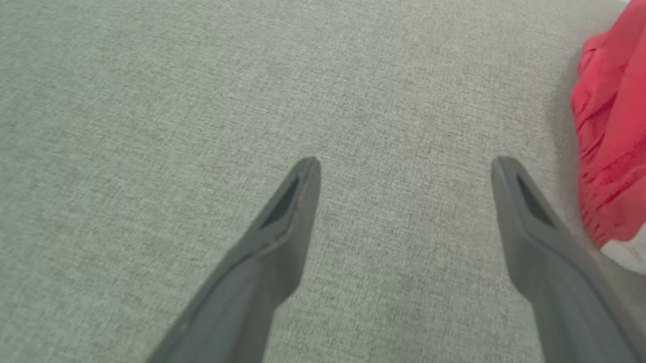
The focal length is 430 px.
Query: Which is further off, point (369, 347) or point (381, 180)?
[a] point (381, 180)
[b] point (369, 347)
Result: [a]
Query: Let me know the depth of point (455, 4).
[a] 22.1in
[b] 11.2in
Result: [b]
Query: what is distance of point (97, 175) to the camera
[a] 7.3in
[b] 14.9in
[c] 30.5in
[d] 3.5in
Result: [a]
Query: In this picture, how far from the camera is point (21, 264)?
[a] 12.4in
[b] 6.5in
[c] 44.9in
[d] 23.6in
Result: [b]
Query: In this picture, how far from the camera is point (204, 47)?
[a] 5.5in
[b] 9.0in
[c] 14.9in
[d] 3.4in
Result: [b]
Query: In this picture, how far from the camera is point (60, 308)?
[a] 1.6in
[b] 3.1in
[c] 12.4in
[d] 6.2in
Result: [d]
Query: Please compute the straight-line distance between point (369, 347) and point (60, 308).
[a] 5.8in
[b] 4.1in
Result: [b]
